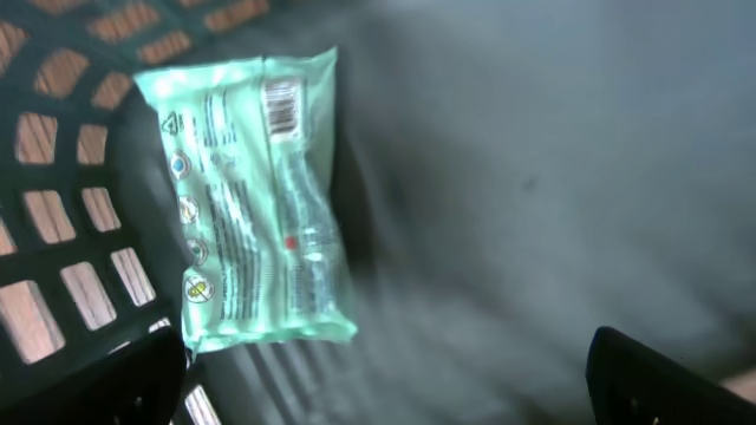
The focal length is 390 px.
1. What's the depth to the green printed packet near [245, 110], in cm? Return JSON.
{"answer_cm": 16.5}
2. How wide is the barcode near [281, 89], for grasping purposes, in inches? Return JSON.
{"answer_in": 0.6}
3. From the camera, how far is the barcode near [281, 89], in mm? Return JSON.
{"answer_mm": 168}
